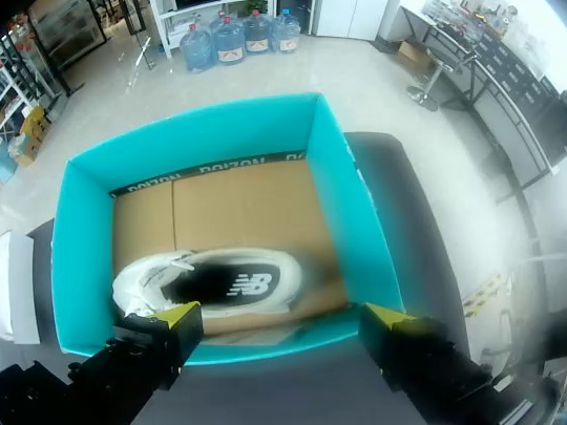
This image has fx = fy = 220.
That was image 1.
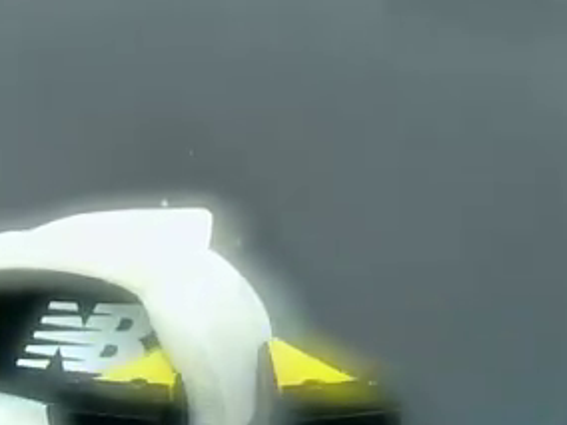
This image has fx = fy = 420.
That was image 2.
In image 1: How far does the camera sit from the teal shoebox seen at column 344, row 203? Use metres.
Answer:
0.276 m.
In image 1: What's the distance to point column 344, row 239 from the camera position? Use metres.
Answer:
0.293 m.
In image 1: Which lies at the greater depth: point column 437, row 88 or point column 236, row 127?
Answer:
Point column 437, row 88.
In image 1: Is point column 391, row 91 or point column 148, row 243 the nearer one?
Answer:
Point column 148, row 243.
